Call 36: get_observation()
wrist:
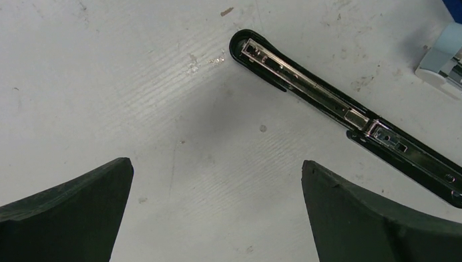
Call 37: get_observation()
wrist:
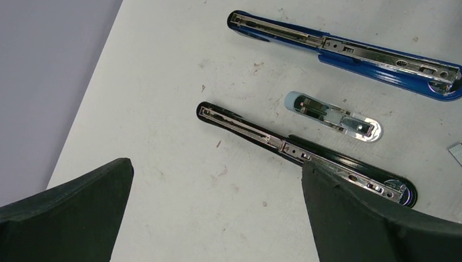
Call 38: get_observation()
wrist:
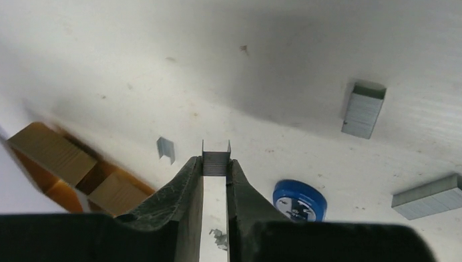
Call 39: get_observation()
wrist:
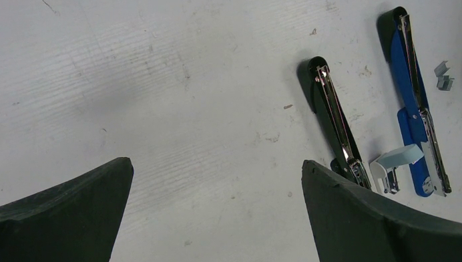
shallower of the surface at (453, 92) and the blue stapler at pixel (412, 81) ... the blue stapler at pixel (412, 81)
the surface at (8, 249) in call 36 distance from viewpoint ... 2.5 in
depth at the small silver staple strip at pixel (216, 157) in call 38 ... 5.6 in
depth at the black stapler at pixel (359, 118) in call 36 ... 9.9 in
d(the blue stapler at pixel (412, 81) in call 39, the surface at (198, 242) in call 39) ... 13.3 in
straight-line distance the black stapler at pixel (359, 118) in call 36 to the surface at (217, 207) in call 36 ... 6.2 in
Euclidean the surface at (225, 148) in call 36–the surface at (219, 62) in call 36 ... 3.1 in
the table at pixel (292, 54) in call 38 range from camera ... 5.1 in
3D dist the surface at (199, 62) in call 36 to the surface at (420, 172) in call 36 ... 9.0 in
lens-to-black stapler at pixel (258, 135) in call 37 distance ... 14.7 in
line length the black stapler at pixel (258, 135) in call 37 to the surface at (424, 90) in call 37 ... 7.3 in
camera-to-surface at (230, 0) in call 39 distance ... 11.8 in
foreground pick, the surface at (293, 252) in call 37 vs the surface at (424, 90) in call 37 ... the surface at (424, 90) in call 37
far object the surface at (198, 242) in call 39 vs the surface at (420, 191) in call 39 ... the surface at (420, 191) in call 39
